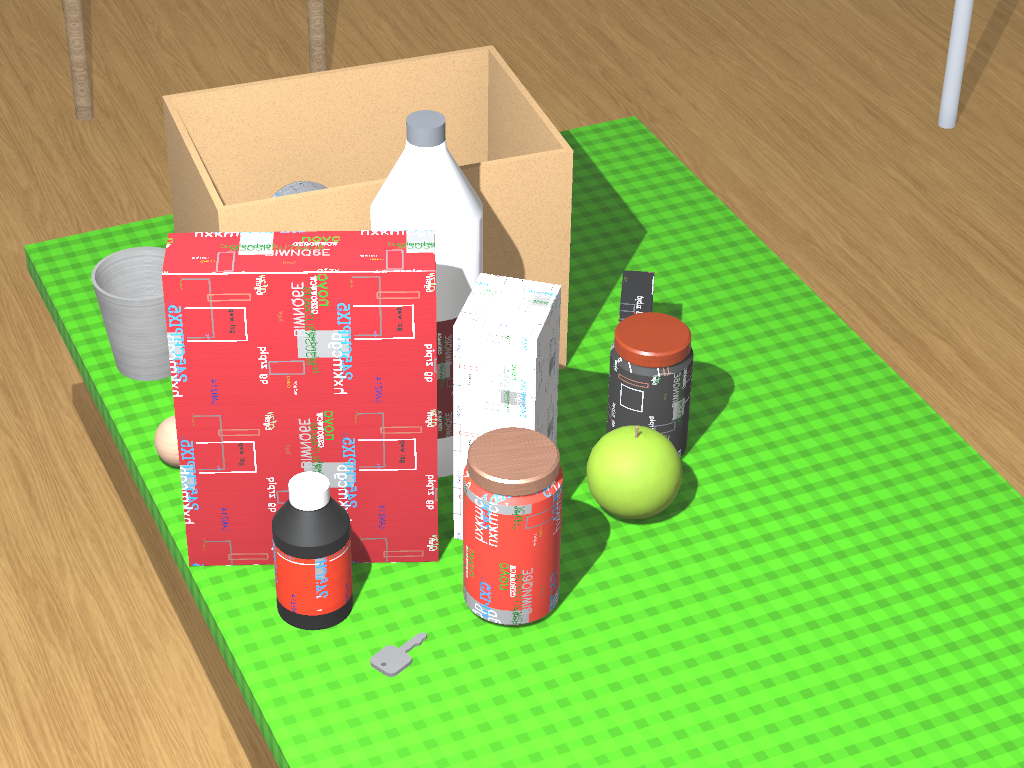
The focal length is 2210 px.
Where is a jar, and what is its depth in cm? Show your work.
Location: (512, 525)
Opposite edges: (513, 427), (513, 624)
Size in pixels = 624 - 427 = 197 px
Actual size ≈ 15.1 cm
Depth = focal length × actual size / size in pixels = 2210 × 15.1 / 197 = 169.4 cm
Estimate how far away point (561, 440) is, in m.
1.86
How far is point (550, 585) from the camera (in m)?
1.66
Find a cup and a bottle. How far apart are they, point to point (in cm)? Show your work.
Cup: at (134, 311), depth ≈ 187.0 cm
Bottle: at (312, 555), depth ≈ 162.4 cm
Offset across the image ≈ 25.5 cm
Depth offset = 187.0 - 162.4 = 24.6 cm
Straight-line distance = √(offset across the image² + depth offset²) = √(25.5² + 24.6²) = 35.4 cm
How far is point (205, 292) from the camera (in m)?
1.58
